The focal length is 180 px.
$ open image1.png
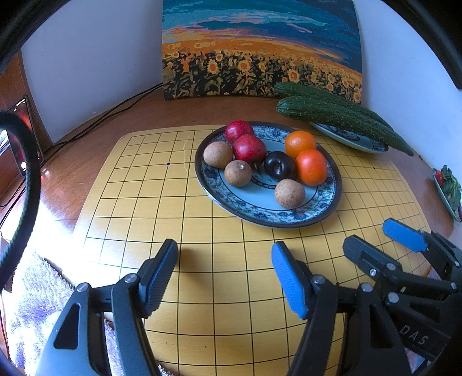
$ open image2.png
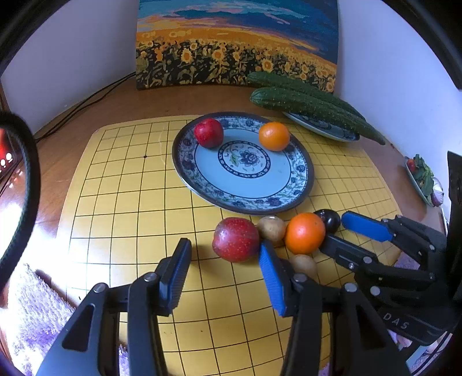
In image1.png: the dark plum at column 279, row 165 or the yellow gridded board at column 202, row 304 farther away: dark plum
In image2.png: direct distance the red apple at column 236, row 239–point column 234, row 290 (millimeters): 41
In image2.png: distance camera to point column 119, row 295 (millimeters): 68
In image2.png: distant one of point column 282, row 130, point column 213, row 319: point column 282, row 130
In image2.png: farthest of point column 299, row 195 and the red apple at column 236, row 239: point column 299, row 195
